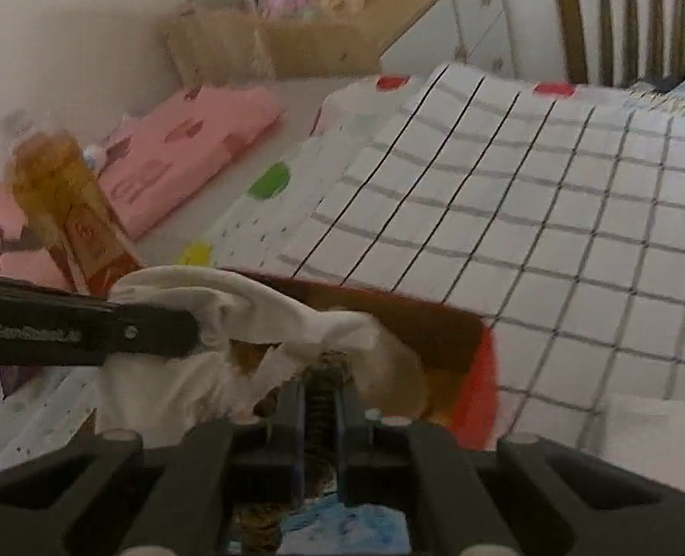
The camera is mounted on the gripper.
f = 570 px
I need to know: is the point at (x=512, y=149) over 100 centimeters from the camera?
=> No.
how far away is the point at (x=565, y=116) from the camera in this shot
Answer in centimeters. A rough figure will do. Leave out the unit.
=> 49
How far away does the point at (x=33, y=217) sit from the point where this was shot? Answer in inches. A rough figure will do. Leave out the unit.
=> 16
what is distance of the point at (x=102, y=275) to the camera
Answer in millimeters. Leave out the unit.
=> 440
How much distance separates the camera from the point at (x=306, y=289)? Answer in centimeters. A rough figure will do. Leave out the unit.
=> 33
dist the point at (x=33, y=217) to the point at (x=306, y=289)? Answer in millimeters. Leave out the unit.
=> 231
